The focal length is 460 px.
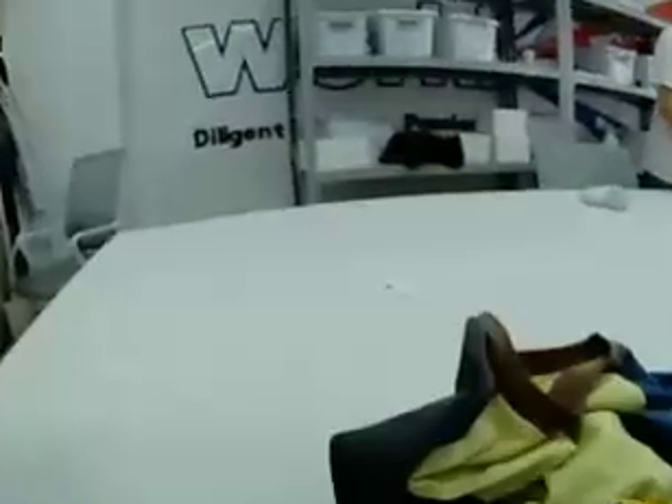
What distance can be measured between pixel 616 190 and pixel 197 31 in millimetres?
2346

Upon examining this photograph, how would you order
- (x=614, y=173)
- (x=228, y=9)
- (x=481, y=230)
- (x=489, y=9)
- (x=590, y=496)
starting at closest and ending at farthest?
(x=590, y=496) → (x=481, y=230) → (x=614, y=173) → (x=228, y=9) → (x=489, y=9)

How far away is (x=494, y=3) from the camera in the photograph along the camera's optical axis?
2.780m

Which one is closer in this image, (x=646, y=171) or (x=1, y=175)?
(x=646, y=171)

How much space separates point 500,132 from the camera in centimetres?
242.2

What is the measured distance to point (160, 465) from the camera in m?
0.274

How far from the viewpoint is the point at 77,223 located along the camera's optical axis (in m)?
1.966

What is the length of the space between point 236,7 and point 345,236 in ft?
7.368

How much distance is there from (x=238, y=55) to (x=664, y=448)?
8.989 feet

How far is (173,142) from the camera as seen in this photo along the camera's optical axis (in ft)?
8.242

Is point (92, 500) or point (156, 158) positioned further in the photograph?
point (156, 158)

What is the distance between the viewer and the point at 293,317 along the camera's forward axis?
499mm

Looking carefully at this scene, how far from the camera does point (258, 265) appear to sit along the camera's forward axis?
0.692m

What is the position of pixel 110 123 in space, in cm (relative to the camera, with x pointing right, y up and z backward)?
(-116.0, 68.8, -213.1)

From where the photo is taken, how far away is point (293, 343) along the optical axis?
1.433ft

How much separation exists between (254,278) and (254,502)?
41.2 cm

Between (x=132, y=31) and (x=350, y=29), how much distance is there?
1.279 m

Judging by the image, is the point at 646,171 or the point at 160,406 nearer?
the point at 160,406

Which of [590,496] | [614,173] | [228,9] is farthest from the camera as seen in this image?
[228,9]

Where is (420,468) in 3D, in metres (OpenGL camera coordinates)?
(0.036, -0.093, -0.182)

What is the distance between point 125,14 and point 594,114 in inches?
131.07

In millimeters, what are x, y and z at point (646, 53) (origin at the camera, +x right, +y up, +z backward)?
(2478, 1723, -2916)

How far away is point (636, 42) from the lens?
9.644 feet
